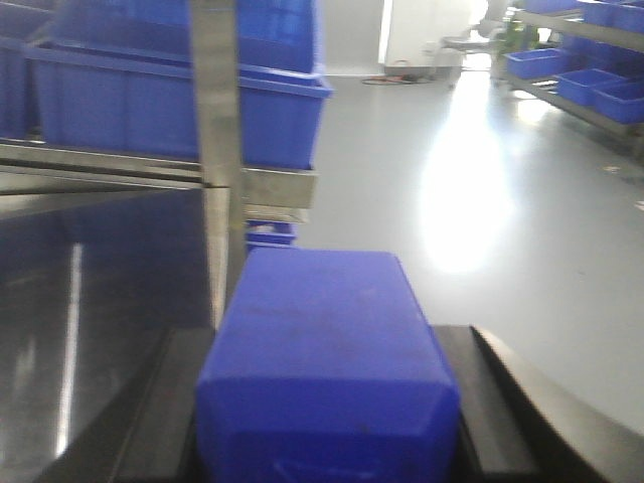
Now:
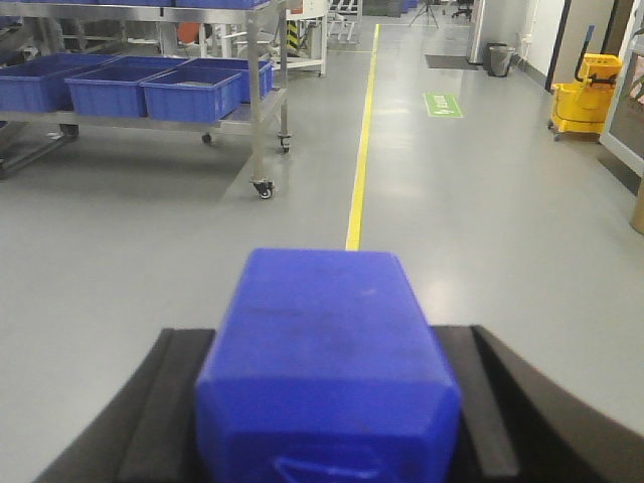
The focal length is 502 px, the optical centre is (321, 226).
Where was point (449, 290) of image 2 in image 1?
[450, 290]
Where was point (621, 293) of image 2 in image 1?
[623, 292]
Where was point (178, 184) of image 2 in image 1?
hidden
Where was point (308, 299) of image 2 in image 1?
moved
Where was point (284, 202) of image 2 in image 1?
hidden
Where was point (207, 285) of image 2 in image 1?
hidden
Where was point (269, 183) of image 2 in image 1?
hidden
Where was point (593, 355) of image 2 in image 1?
[595, 355]
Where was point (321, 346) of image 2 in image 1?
moved
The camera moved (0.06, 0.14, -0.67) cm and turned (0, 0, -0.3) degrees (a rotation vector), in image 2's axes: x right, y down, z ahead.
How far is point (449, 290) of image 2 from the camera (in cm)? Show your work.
In image 1: (450, 290)
Lens distortion: small
With the camera's turn undone = (450, 290) rotated by (0, 0, 0.3) degrees = (450, 291)
Disparity in x = 450 - 449 = 1 px, too small to triangulate
Depth ≈ 180.6 cm
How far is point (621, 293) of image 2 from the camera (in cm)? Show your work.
In image 1: (623, 292)
Lens distortion: small
With the camera's turn undone = (623, 292) rotated by (0, 0, 0.3) degrees = (623, 294)
Disparity in x = 623 - 621 = 2 px, too small to triangulate
Depth ≈ 179.1 cm
